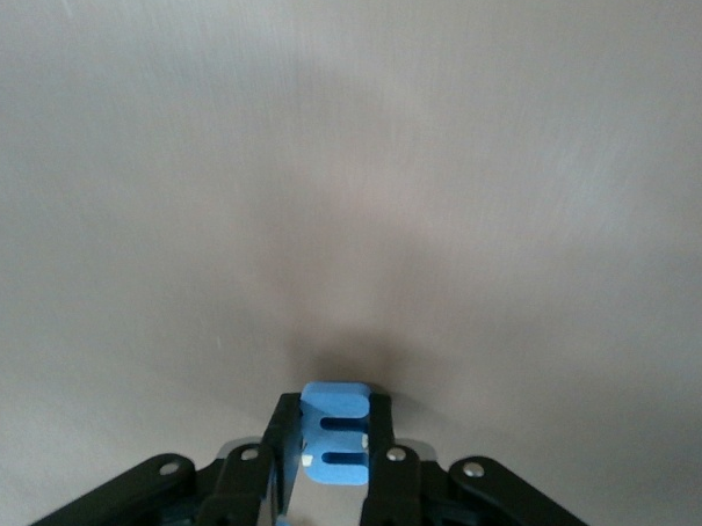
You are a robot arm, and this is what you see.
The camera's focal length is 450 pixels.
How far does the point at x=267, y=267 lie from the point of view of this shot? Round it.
I'd say 15 cm.
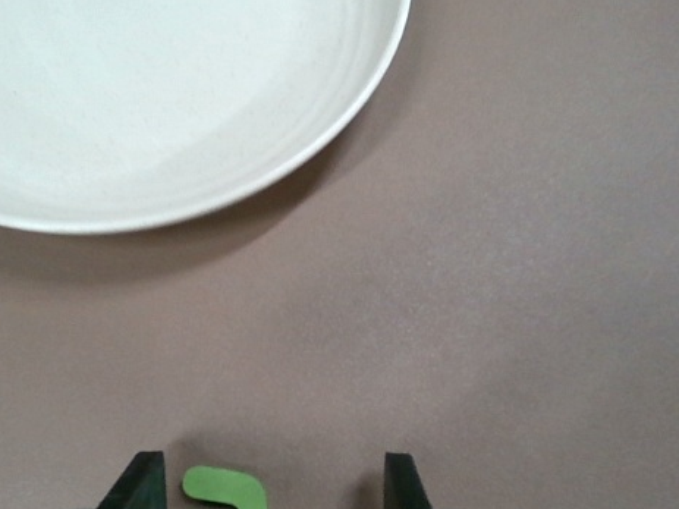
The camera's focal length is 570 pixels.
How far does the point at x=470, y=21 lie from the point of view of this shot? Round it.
I'd say 22 cm.
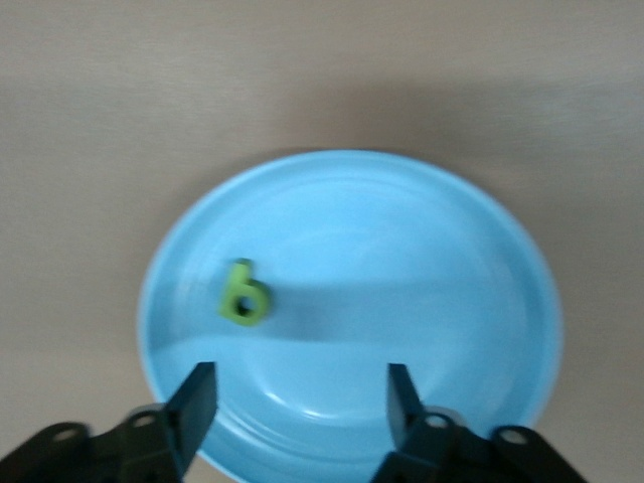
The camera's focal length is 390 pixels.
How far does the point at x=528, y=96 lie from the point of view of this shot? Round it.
I'd say 17 cm.
